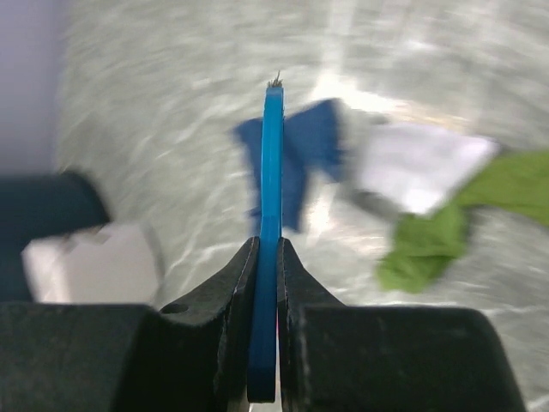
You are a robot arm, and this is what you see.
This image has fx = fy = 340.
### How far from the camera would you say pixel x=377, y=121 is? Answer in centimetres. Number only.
25.3

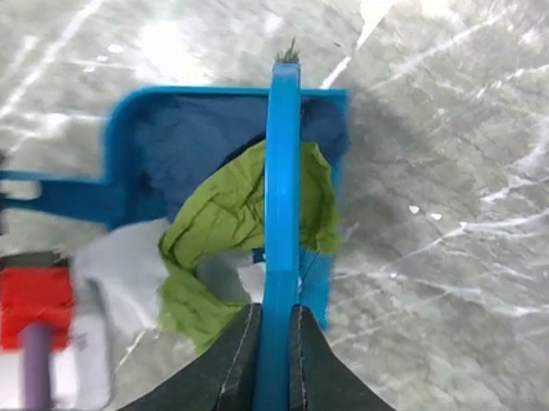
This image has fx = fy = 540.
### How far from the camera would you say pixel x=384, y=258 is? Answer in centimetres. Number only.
26.8

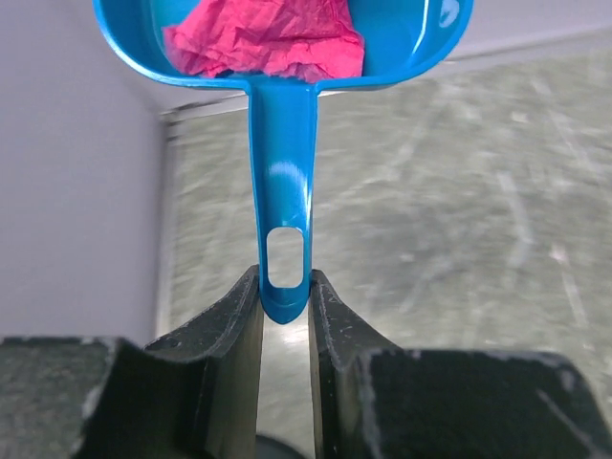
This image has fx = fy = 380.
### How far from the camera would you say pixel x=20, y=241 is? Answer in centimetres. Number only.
35.0

